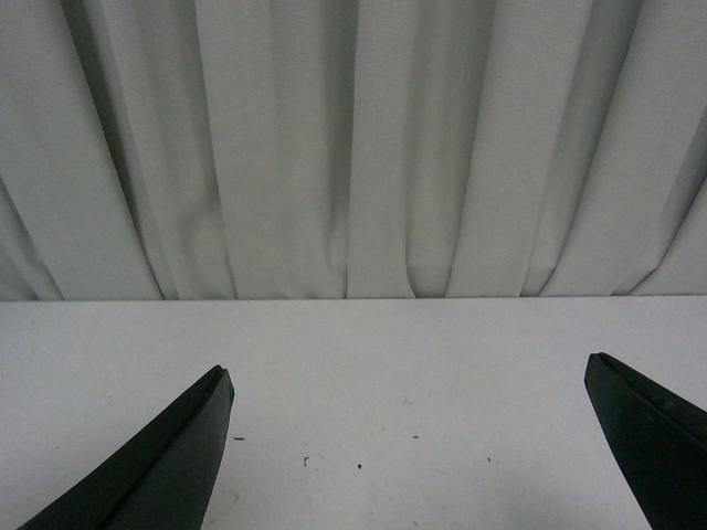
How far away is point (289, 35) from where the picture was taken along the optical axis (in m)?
0.38

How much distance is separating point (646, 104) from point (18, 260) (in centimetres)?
71.2

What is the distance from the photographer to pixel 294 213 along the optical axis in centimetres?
48.4

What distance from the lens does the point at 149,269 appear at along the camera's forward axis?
1.823 ft

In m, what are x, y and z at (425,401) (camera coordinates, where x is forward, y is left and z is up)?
(0.426, -0.070, -0.127)

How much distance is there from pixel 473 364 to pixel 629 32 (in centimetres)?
34.2

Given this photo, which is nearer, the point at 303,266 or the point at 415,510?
the point at 415,510

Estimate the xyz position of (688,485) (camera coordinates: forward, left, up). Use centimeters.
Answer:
(6.9, -5.3, -3.4)

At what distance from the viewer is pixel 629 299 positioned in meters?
0.56

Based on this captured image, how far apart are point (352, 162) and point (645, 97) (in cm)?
27.3

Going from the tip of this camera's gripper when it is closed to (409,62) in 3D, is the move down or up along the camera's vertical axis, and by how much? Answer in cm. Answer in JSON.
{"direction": "up", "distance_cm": 20.3}

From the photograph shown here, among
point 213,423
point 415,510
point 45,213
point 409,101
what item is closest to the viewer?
point 213,423

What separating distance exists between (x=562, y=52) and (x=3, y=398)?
0.62 m

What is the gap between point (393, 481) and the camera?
0.35m

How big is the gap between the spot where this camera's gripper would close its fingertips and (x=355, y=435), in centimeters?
31.7

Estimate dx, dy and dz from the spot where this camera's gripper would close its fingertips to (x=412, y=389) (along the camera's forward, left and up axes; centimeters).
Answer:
(33.9, -5.1, -9.6)

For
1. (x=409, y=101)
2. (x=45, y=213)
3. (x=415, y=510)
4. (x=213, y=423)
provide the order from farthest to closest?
(x=45, y=213), (x=409, y=101), (x=415, y=510), (x=213, y=423)

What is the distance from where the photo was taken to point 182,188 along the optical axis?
473mm

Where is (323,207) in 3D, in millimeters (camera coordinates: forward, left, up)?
(481, 34, 69)

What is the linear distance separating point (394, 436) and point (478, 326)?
0.19 m

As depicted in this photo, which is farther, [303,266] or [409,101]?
[303,266]

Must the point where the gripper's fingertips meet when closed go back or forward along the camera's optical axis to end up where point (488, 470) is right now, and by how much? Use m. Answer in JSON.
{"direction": "forward", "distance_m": 0.259}

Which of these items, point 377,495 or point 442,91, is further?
point 442,91

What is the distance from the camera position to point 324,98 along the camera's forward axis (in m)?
0.41

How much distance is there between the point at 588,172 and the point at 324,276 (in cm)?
31.7

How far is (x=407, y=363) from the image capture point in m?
0.47

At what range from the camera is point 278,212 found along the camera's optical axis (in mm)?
480
